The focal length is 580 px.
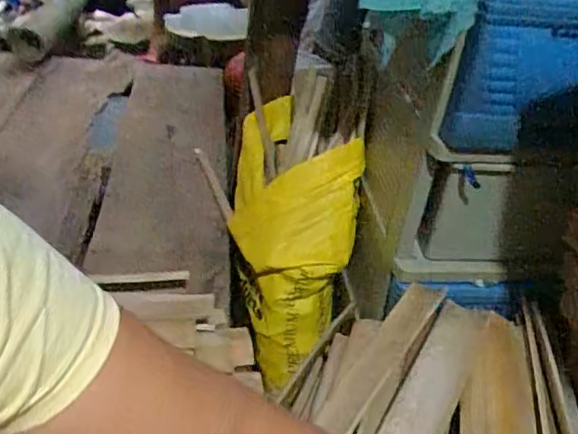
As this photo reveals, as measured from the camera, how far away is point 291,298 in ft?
3.291

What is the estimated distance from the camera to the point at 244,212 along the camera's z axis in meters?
1.106

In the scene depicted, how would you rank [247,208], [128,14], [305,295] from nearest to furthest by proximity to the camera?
[305,295] → [247,208] → [128,14]

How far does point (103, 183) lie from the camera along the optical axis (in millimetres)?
1252

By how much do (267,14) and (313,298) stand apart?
2.407 ft

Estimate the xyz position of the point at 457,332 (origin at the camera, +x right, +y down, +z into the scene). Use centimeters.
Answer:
(23.0, 15.8, 79.5)

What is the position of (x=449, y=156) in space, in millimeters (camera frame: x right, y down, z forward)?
(210, -79, 760)

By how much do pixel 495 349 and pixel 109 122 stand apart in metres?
1.106

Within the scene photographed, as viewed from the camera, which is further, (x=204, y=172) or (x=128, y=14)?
(x=128, y=14)

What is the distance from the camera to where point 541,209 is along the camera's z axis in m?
0.796

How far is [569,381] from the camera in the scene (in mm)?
764

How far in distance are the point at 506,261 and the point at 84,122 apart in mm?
1090

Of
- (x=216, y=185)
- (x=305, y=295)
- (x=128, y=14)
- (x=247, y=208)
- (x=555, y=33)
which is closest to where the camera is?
(x=555, y=33)

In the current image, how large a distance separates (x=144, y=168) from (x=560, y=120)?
938mm

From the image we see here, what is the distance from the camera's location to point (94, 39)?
2713mm

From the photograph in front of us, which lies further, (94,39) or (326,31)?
(94,39)

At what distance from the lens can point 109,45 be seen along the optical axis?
2.699 metres

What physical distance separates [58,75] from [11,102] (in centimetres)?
17.1

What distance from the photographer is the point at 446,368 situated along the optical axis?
738mm

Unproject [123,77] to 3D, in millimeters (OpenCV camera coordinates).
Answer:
(-465, -392, 1635)

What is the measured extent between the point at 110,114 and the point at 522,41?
1.119m

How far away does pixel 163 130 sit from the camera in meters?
1.436

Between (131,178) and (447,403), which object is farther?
(131,178)
